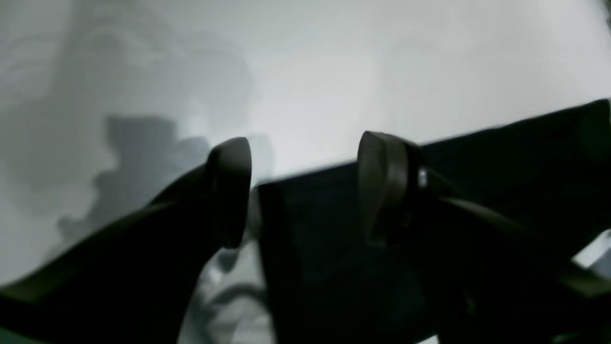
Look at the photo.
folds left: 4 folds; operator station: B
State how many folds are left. There are 4 folds left.
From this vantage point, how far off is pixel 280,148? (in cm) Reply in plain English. Close to 25.5 cm.
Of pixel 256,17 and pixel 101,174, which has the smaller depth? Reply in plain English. That would be pixel 101,174.
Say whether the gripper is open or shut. The gripper is open.
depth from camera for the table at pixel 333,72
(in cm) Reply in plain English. It's 28.1 cm away.
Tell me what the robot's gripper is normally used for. Grasping and moving objects
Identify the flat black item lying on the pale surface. It looks like a piece of black cloth.
